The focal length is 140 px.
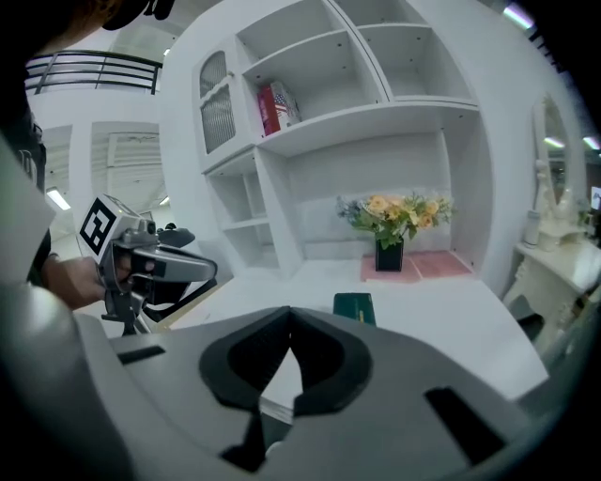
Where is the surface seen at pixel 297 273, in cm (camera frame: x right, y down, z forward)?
(1.0, 14.7, 60.1)

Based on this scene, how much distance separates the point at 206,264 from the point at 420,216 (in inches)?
15.98

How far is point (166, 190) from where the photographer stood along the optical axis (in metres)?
1.158

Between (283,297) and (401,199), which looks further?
(283,297)

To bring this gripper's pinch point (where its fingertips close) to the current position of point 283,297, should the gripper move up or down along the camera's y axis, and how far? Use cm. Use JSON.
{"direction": "down", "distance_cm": 14.3}

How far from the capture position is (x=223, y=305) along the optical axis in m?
0.457

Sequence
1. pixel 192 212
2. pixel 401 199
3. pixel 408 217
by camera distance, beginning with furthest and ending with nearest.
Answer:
pixel 192 212 > pixel 401 199 > pixel 408 217

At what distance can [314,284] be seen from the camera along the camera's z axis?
19.92 inches

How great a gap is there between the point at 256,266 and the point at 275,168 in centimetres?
48.5

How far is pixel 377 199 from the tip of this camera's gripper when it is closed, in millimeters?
329

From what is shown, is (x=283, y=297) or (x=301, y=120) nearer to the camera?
(x=283, y=297)

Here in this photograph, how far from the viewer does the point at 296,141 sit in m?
0.436

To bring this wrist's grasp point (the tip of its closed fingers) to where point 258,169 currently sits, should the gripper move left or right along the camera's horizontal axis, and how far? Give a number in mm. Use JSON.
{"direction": "left", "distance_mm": 112}

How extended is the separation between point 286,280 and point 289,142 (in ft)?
1.683

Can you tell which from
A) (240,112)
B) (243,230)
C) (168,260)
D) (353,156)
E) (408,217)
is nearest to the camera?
(168,260)

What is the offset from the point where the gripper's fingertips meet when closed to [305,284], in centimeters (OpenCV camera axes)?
(4.7, 11.3, 40.9)

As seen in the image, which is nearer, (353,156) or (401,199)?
(401,199)

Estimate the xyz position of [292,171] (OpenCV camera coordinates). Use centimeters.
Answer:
(-1.1, -32.6, 63.9)

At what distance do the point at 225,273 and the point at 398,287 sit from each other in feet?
3.729

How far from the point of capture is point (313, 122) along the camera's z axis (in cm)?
31.9

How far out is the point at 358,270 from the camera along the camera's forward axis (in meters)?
0.527

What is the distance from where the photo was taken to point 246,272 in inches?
26.79

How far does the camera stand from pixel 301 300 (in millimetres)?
433

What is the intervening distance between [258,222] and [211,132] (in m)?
0.421

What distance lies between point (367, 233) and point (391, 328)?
42.2cm

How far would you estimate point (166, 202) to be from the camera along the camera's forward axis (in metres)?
3.910

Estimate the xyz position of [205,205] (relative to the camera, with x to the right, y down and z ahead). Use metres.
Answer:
(-0.652, -0.252, 0.921)
